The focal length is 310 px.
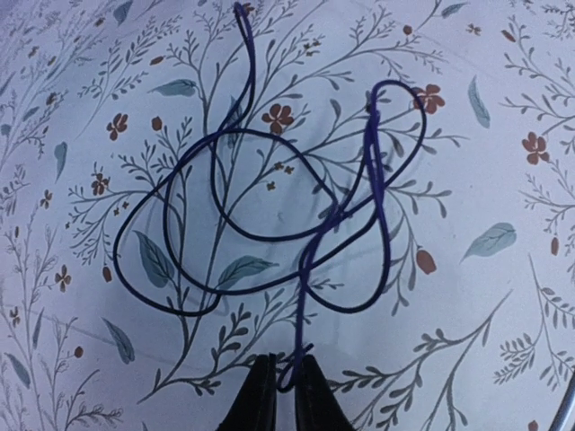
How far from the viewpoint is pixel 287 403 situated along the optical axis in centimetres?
10.9

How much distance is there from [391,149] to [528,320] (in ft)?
0.330

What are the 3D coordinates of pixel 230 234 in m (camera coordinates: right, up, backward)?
(-0.023, -0.010, -0.129)

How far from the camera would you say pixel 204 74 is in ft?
0.503

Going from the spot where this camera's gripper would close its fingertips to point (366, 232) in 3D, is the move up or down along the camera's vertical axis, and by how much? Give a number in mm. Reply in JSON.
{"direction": "up", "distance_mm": 43}

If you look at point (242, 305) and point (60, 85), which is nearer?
point (242, 305)

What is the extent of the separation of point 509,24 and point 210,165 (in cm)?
20.5

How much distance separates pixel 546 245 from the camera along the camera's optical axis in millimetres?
105

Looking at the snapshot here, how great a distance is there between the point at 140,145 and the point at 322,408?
0.147 meters

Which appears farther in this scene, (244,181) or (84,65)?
(84,65)

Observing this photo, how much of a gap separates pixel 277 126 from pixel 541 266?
0.460ft

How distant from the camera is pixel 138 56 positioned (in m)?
0.168

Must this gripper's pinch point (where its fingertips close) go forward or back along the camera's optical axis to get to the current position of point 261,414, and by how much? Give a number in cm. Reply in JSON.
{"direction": "back", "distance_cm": 3.3}

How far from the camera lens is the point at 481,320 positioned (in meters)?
0.104

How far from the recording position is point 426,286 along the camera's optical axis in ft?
0.367

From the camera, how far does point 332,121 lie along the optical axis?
13.5 centimetres

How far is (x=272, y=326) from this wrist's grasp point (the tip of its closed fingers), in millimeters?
25

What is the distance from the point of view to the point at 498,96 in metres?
0.125

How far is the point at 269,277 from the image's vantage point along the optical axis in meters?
0.123

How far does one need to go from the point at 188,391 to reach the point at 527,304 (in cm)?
15.5

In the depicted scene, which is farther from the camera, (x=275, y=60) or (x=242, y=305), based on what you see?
(x=275, y=60)

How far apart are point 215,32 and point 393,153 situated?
0.416 ft

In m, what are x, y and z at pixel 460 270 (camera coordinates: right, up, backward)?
(0.072, -0.024, -0.111)

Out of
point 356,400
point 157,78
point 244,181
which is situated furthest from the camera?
point 157,78

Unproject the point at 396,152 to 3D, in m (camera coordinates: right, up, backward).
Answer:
(0.049, 0.026, -0.127)

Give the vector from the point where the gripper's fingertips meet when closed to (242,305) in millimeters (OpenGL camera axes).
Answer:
(-18, 13, -28)

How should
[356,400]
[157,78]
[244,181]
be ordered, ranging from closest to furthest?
[356,400]
[244,181]
[157,78]
